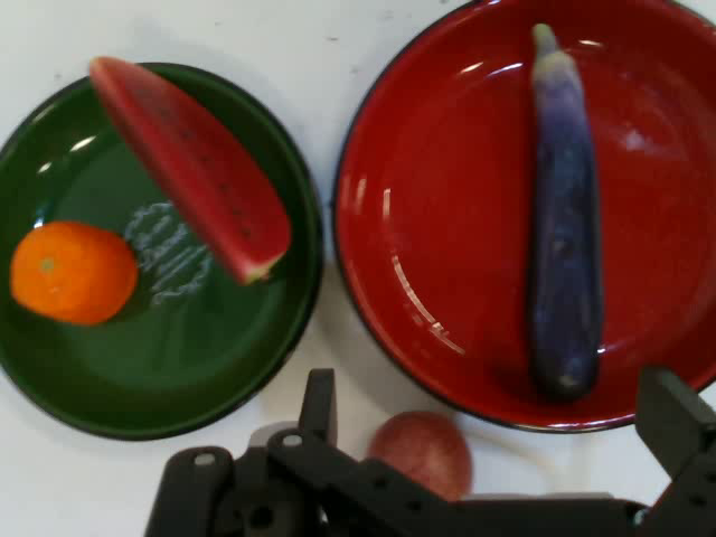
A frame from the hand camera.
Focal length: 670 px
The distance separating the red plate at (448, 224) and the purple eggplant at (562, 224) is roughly 67 mm.
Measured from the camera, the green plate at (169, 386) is 416 mm away.
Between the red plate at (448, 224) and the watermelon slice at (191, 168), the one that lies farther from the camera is the red plate.
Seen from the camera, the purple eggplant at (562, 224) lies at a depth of 369 mm.
